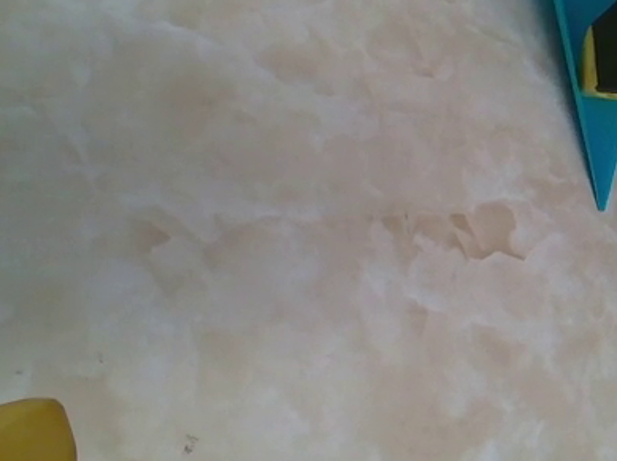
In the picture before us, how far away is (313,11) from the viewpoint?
0.842ft

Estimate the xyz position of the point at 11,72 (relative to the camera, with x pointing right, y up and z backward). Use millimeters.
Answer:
(-90, 49, -199)

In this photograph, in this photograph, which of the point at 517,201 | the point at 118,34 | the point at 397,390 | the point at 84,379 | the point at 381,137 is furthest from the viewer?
the point at 517,201

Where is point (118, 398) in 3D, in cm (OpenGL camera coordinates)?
(-5.6, -5.0, -19.4)

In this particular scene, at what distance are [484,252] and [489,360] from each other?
4.7cm

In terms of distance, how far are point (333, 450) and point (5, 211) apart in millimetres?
131

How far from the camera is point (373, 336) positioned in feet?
0.781

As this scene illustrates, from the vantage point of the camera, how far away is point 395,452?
0.761ft

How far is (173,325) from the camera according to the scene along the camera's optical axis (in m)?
0.205

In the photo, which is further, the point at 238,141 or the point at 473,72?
the point at 473,72

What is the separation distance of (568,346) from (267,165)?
168 mm

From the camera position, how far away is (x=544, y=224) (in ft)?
0.971

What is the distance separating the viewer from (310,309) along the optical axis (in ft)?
0.748

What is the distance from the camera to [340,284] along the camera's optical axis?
23.6 cm

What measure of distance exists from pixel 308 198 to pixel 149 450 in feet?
0.330

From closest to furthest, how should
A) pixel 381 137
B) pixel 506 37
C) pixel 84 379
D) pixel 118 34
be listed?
pixel 84 379
pixel 118 34
pixel 381 137
pixel 506 37

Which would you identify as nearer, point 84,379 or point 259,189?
point 84,379

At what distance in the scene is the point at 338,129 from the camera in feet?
0.821

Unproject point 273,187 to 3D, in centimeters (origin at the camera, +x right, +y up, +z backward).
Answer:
(-1.2, 1.6, -23.1)

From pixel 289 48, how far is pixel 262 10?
1.8 centimetres

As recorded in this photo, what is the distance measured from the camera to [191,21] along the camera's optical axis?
0.754 ft

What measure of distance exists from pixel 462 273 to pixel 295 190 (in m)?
0.083

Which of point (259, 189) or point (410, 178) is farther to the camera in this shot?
point (410, 178)
